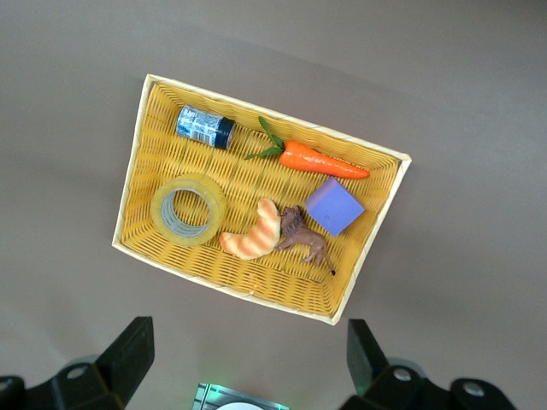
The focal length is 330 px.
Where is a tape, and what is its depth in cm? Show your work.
Pixel: (183, 234)
Endpoints: (159, 230), (221, 188)
Size in the image = sqrt((221 - 159)^2 + (230 - 188)^2) = 75 px
Real size: about 11.9 cm
Distance = focal length * real size / size in the image = 330 * 11.9 / 75 = 52.4 cm
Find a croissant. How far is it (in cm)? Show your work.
Pixel: (255, 243)
Endpoints: (232, 254), (279, 213)
Size in the image = sqrt((279 - 232)^2 + (254 - 213)^2) = 62 px
Real size: about 10.4 cm
Distance = focal length * real size / size in the image = 330 * 10.4 / 62 = 55.4 cm
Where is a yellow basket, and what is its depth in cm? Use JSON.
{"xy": [276, 281], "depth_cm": 57.0}
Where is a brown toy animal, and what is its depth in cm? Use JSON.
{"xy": [295, 230], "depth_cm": 53.9}
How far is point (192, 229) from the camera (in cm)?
55.9
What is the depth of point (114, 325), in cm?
64.3
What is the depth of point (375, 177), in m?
0.524
